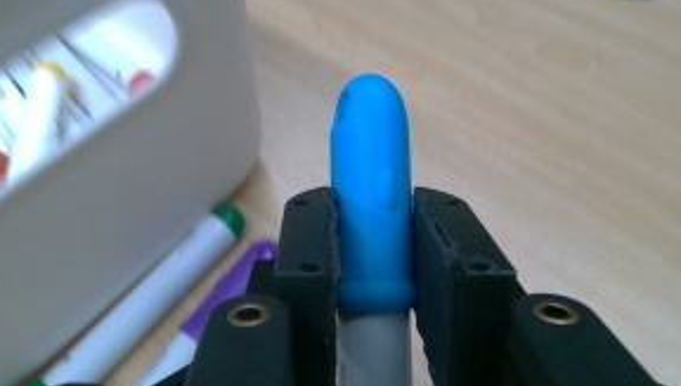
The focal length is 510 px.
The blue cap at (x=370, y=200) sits 10.4 cm from the camera.
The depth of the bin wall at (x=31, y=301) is 14.7 cm.
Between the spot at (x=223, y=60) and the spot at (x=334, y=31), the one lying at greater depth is the spot at (x=334, y=31).
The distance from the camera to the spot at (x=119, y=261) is 17.1 cm.
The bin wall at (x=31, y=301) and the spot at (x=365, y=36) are 20.7 cm apart.
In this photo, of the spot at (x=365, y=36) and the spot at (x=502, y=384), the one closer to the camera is the spot at (x=502, y=384).
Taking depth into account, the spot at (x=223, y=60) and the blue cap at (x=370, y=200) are 8.2 cm apart.
